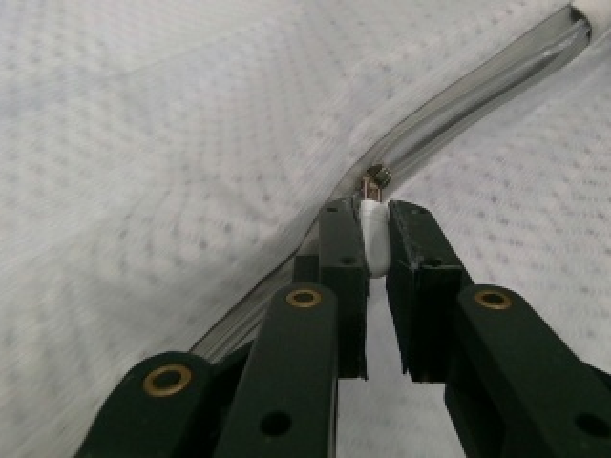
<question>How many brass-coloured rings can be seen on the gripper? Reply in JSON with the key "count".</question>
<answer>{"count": 3}</answer>
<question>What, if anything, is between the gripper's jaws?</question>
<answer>The white pull tab of a zipper is between the jaws.</answer>
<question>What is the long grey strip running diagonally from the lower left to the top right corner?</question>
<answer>A zipper</answer>
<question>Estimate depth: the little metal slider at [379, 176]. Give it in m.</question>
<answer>0.133 metres from the camera.</answer>
